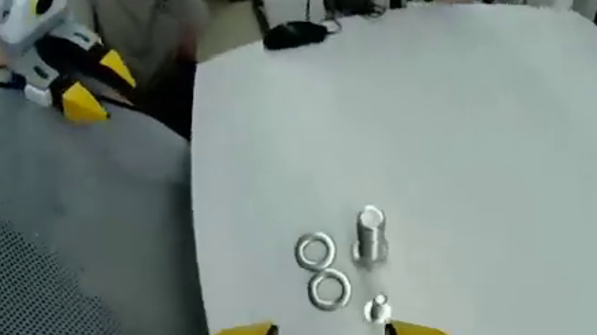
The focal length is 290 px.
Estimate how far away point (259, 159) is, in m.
0.326
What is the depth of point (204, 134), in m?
0.369
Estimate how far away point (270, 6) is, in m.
1.867
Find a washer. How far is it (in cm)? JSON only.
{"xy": [327, 305], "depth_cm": 22.6}
